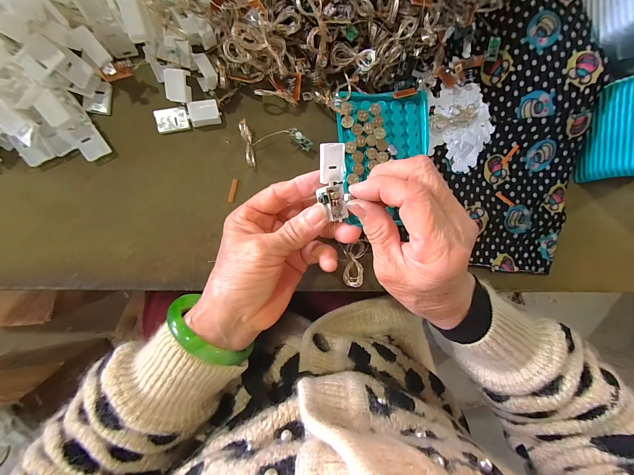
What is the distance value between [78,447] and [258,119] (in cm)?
29.6

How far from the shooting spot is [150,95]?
0.24 metres

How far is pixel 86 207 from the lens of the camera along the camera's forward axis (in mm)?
239

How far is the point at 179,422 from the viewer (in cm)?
21.2

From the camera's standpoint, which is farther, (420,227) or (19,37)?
(19,37)

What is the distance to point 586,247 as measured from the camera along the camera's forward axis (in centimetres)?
32.9

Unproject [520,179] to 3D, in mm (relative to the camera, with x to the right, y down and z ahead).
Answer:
(220, -63, 297)

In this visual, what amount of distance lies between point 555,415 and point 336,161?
0.890ft

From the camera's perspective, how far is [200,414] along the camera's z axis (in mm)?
228

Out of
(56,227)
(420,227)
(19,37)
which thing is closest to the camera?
(420,227)

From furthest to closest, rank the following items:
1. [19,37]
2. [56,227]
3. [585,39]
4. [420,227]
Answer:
1. [585,39]
2. [56,227]
3. [19,37]
4. [420,227]

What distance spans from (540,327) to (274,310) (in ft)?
0.74

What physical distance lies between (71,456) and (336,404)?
193mm

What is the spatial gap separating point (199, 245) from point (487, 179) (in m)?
0.30

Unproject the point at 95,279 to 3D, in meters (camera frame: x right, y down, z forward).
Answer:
(-0.192, 0.037, 0.238)

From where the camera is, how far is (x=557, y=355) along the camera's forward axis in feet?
0.71

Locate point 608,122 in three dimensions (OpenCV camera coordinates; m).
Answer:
(0.306, -0.120, 0.289)

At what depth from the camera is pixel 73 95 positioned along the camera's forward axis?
0.23m

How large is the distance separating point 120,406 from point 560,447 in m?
0.34

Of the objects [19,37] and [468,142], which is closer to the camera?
[19,37]

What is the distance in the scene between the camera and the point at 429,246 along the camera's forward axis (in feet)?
0.51

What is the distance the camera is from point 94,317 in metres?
0.94
